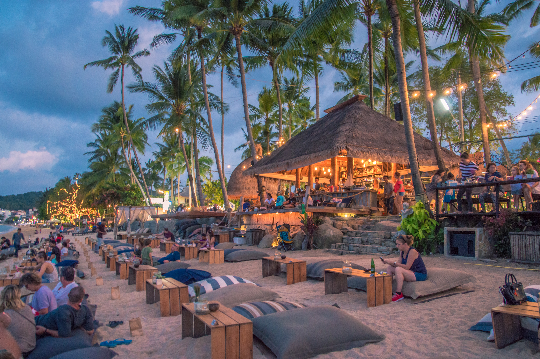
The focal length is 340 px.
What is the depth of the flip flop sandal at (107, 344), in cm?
430.9
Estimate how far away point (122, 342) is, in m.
4.398
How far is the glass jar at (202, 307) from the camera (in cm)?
403.5
